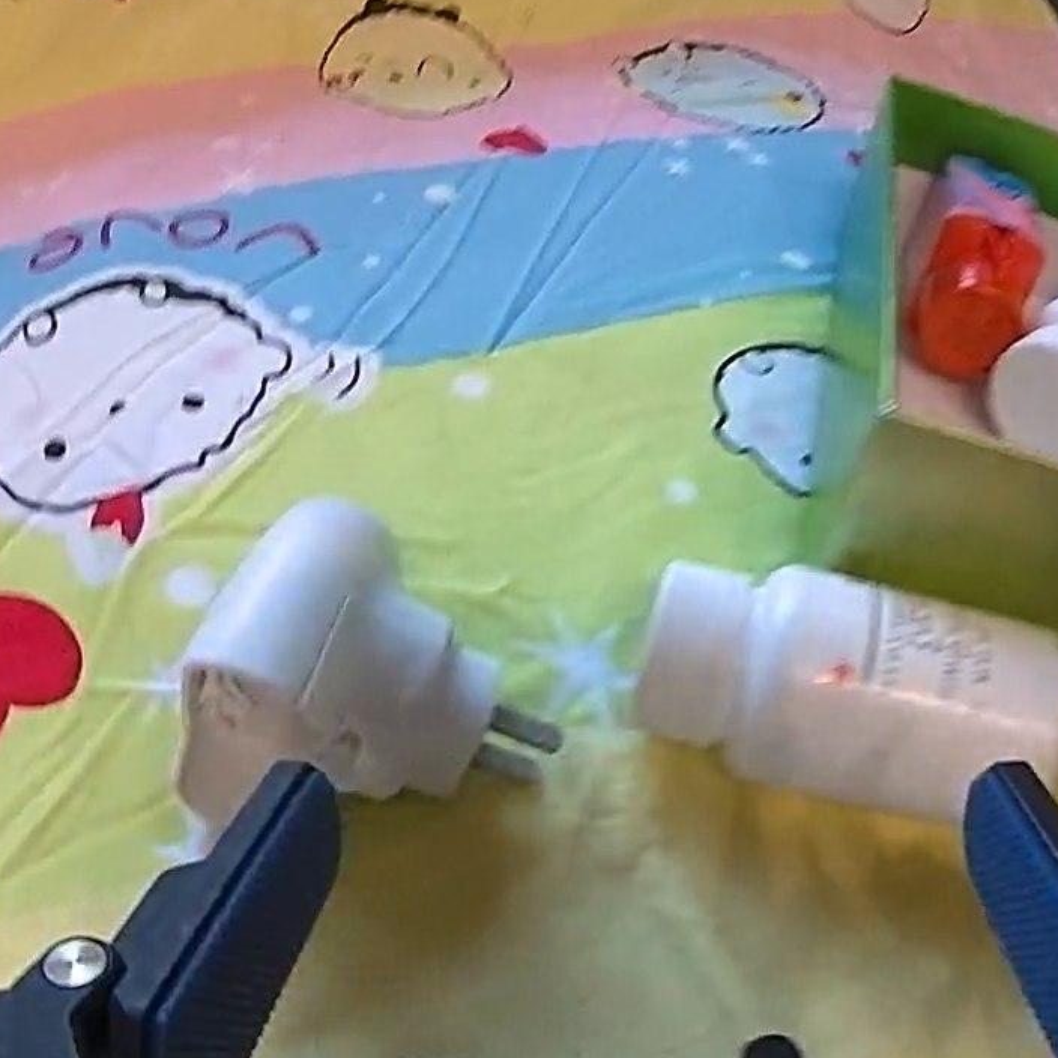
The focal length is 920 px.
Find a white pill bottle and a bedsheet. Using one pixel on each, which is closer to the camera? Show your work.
White pill bottle: at (840, 689), depth ~ 16.3 cm
Bedsheet: at (56, 167), depth ~ 29.8 cm
Depths: 16.3 < 29.8
Closer: white pill bottle
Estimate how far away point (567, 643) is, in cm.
20.4
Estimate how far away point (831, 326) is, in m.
0.294
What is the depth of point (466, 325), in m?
0.274
